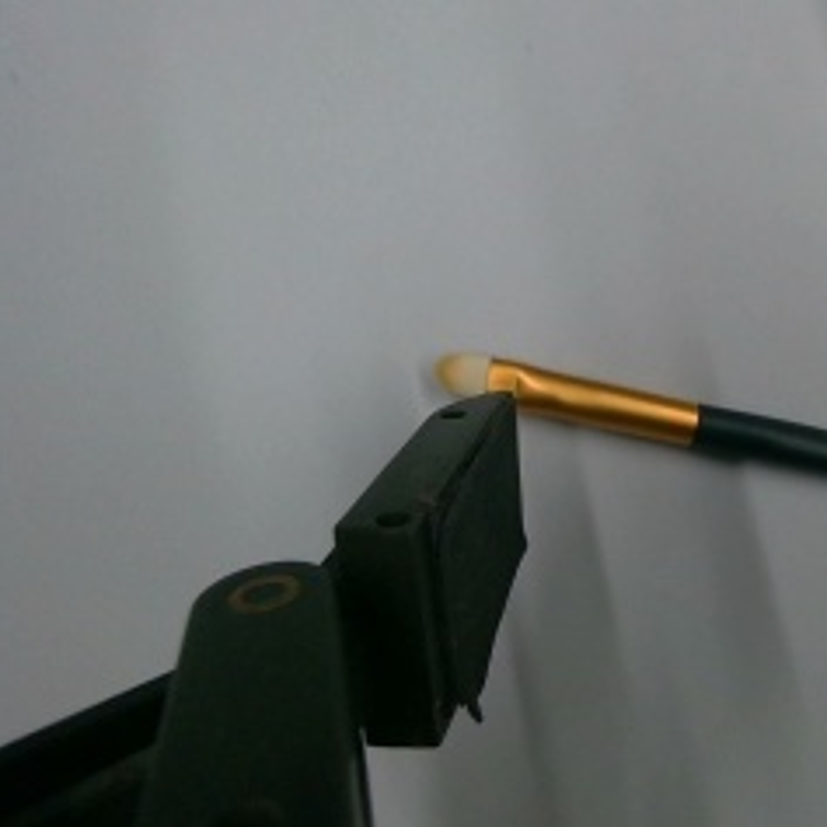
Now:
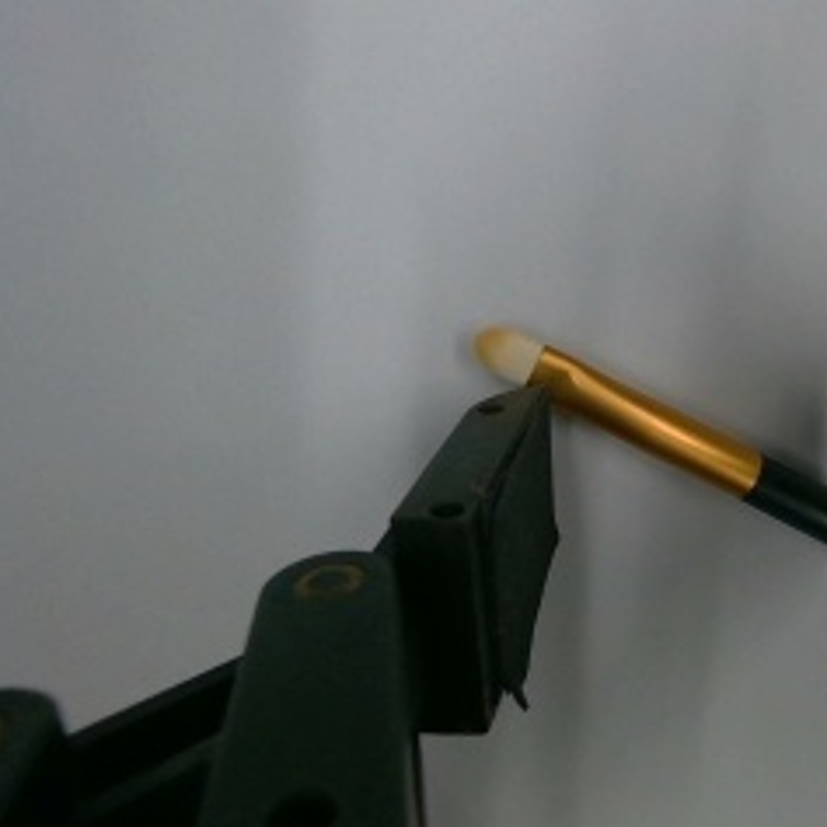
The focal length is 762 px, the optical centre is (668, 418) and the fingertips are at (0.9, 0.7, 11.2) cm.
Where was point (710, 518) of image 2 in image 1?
[695, 490]
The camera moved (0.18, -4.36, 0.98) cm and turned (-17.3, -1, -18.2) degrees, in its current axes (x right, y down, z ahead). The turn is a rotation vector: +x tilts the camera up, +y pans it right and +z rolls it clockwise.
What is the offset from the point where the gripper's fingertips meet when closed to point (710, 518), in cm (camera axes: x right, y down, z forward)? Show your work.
Same point in image 1: (695, 490)
Lens distortion: small
Without the rotation = (695, 490) rotated by (17.3, 1, 18.2) degrees = (721, 268)
Shift in y = 268 - 518 = -250 px
Pixels from centre = 268 - 418 = -150 px
Depth = (focal length × move down - pixels from centre × move ahead) / shift = (762 × (-4.36) - (-150) × 0.98) / (-250) = (-3322.32 - (-147)) / (-250) = -3175.32 / (-250) = 12.7 cm
Right of the camera = (x - centre x) × depth / focal length = (710 - 668) × 12.7 / 762 = 0.7 cm
Down from the camera = (y - centre y) × depth / focal length = (518 - 418) × 12.7 / 762 = 1.7 cm
Offset = (right, down, depth) - fingertips = (0.7, 1.7, 12.7) - (0.9, 0.7, 11.2) = (-0.2, 1.0, 1.5) cm
Between the fingers? maybe
